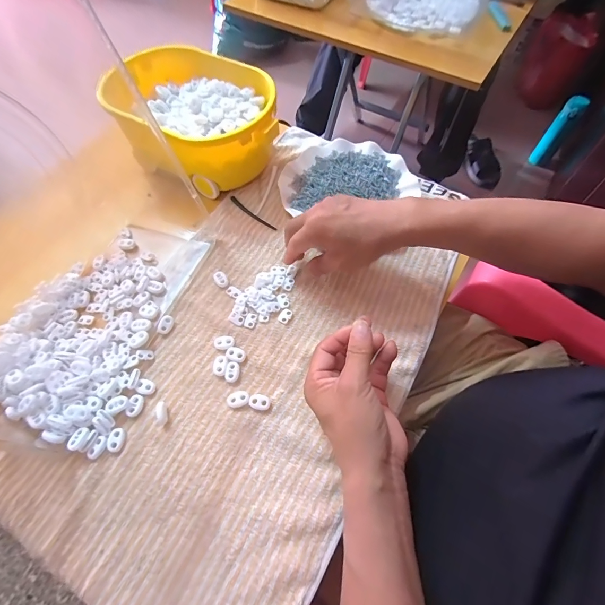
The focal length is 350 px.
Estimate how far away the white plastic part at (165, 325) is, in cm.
40.2
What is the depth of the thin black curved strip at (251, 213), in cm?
47.8
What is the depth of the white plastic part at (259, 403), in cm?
36.2
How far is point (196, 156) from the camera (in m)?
0.441
